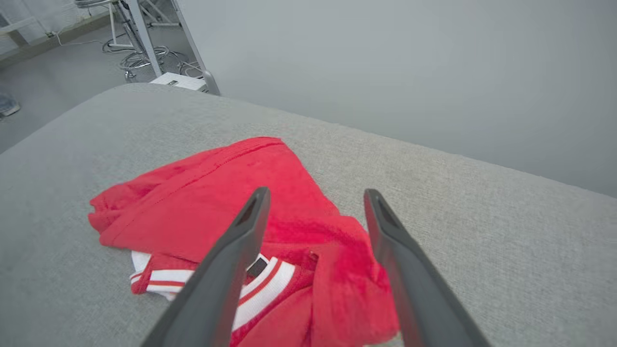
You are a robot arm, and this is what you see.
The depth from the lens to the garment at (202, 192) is 245 mm.
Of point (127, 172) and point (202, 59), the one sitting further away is point (202, 59).
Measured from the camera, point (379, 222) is 87 mm away.
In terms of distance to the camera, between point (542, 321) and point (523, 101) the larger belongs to point (523, 101).
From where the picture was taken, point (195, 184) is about 253 mm away.
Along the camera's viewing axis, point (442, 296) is 61 mm out.
